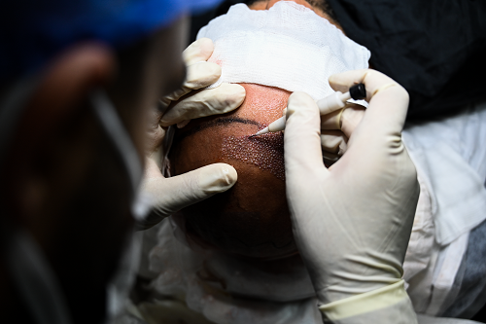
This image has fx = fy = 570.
closest to lens, the surgical pen near (323, 106) or the point at (376, 35) = surgical pen near (323, 106)
3D dist the surgical pen near (323, 106) to the latex glove near (352, 191) (cm) = 7.2
lens-to-latex glove near (352, 191) distance (cm) = 41.7
distance camera to the point at (394, 46) (cm) = 59.2
the point at (435, 158) z distance from camera (cm) = 60.7
measured depth of the point at (115, 7) (cm) = 28.8
